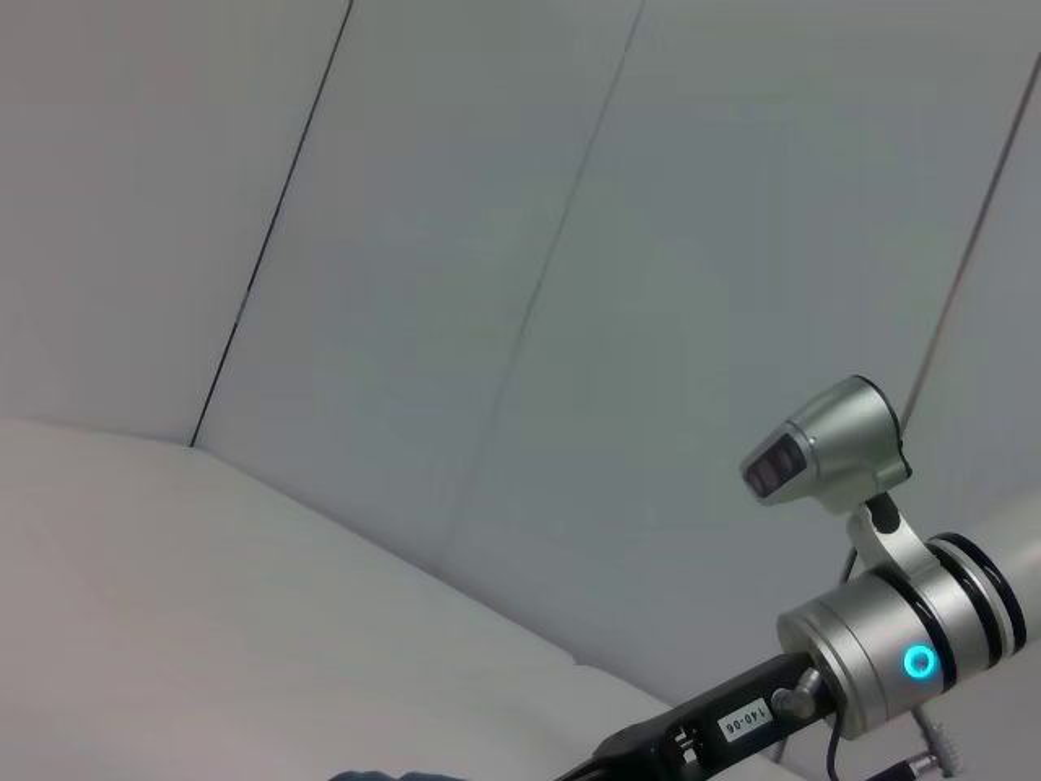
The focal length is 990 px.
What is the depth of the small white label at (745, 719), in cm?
47.6
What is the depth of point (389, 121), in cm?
118.2
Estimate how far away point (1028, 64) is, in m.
0.844
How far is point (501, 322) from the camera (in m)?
1.066
